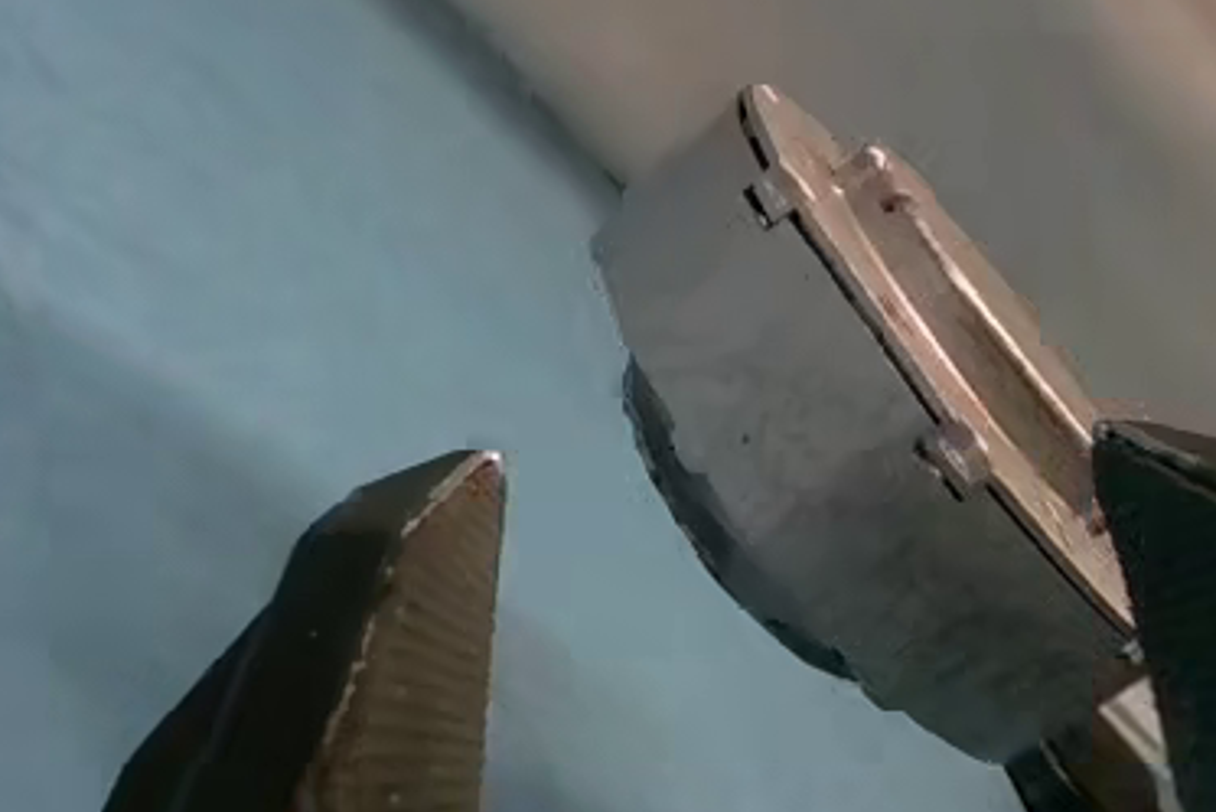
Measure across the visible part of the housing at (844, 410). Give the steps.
True span ≈ 7.0 cm
Edge pixels: (651, 170), (1086, 711)
Span in pixels = √((1086 − 651)² + (711 − 170)²) = 694 px
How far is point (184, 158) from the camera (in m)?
0.273
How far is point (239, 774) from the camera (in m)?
0.068
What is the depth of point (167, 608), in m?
0.183
